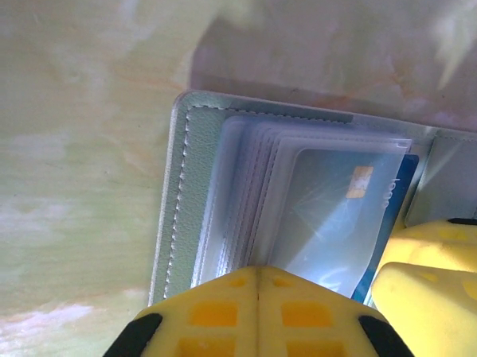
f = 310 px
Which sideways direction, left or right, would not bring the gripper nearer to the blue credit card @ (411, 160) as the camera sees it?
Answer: left
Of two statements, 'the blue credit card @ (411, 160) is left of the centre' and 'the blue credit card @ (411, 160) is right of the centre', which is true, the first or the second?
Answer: the second
